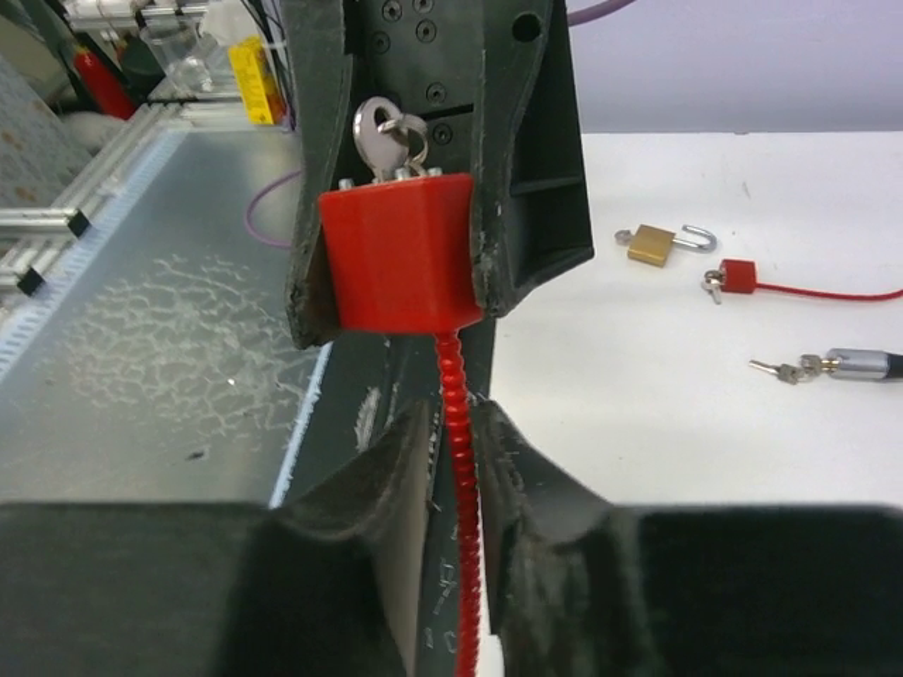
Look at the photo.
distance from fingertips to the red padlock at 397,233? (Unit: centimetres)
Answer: 5.8 centimetres
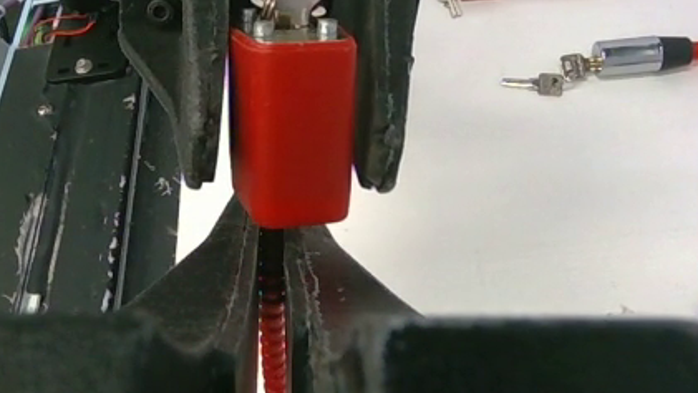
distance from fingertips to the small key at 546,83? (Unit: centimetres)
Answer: 36.5 centimetres
